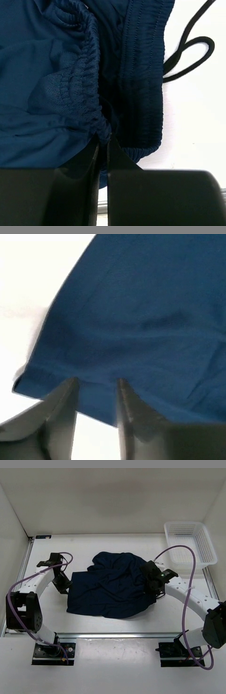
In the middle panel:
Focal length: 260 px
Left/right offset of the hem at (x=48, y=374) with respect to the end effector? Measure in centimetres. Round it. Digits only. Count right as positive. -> -5
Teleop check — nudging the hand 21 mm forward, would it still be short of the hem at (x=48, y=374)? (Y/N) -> Y
